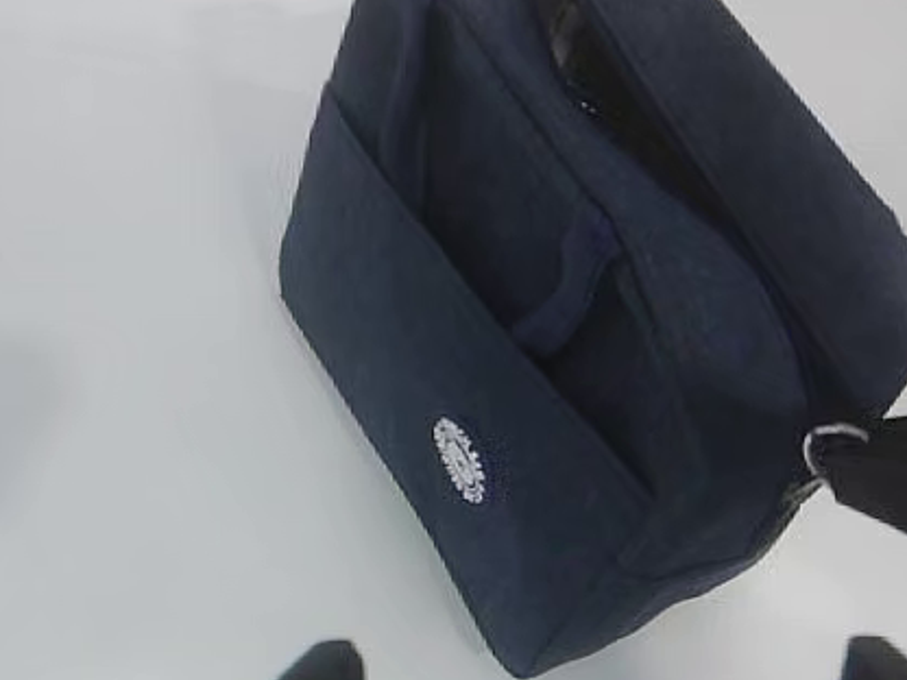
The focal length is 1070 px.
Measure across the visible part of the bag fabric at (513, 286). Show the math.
Physical size ≈ 21.4 cm
Endpoints: (340, 390), (807, 112)
Size in the image = √((807 - 340)² + (390 - 112)²) = 543 px
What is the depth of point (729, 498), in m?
0.313
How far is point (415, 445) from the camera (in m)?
0.408
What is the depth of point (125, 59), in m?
0.505
